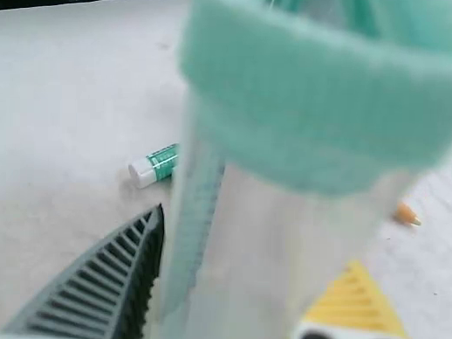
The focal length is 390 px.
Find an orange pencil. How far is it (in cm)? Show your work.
Position in the image: (403, 214)
Endpoints: (397, 210), (420, 225)
Apparent size = sqrt((420 - 397)^2 + (225 - 210)^2) = 27 px
Real size: about 1.8 cm
Distance = focal length * real size / apparent size = 390 * 1.8 / 27 = 26.0 cm
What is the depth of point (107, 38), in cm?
41.1
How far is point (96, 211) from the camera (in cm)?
27.0
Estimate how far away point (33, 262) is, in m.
0.24
